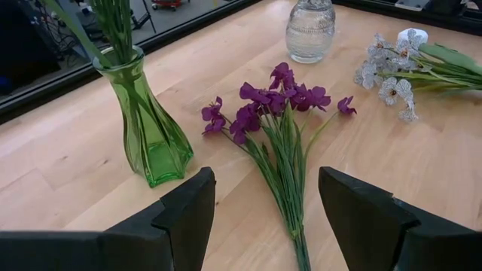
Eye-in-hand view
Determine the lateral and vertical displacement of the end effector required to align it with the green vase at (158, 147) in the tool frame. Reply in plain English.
To line the gripper up with the green vase at (158, 147) in its own frame, it should move 9.3 centimeters left and 3.5 centimeters down.
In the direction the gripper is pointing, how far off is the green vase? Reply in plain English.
Projected onto the approach axis, the distance from the fingertips to the green vase comes to 12.2 centimeters.
